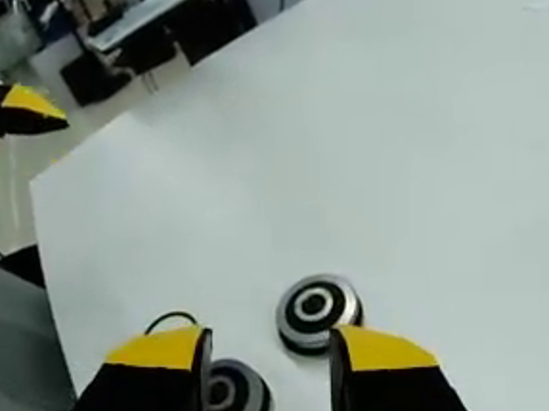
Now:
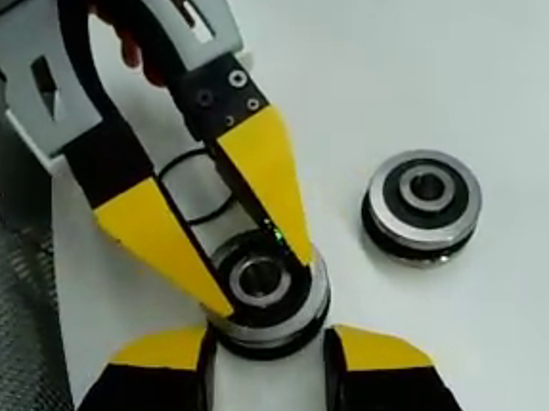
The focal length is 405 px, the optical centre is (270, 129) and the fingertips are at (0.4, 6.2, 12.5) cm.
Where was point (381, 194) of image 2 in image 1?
[285, 319]
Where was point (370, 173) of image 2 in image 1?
[277, 304]
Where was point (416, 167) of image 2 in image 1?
[304, 292]
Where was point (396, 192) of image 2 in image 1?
[293, 315]
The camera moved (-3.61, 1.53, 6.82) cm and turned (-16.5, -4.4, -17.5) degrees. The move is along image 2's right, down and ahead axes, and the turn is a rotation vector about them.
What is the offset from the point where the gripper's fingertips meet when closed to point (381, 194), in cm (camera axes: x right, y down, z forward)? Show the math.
Same point in image 1: (285, 319)
Lens distortion: too large to triangulate
Depth by eye ≈ 13.4 cm
Right of the camera = (x − centre x) × depth / focal length = (381 − 270) × 13.4 / 405 = 3.7 cm
Down from the camera = (y − centre y) × depth / focal length = (194 − 129) × 13.4 / 405 = 2.2 cm
From the fingertips = (right, down, depth) − fingertips = (3.7, 2.2, 13.4) − (0.4, 6.2, 12.5) = (3.3, -4.0, 0.9) cm
Would closing now pinch that exact spot? no
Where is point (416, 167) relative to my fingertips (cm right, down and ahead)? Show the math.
Same point in image 1: (304, 292)
Lens distortion: small
With the camera's turn undone = (304, 292) rotated by (16.5, 4.4, 17.5) degrees = (301, 176)
Shift in x = 301 − 416 = -115 px
Pixels from centre = 301 − 270 = 31 px
Depth = (focal length × move right − pixels from centre × move ahead) / shift = (405 × (-3.61) − 31 × 6.82) / (-115) = (-1462.05 − 211.42) / (-115) = -1673.47 / (-115) = 14.6 cm
Right of the camera ≈ 5.5 cm
Down from the camera ≈ 1.4 cm
From the fingertips = (right, down, depth) − fingertips = (5.5, 1.4, 14.6) − (0.4, 6.2, 12.5) = (5.1, -4.8, 2.1) cm
Would closing now pinch that exact spot? no
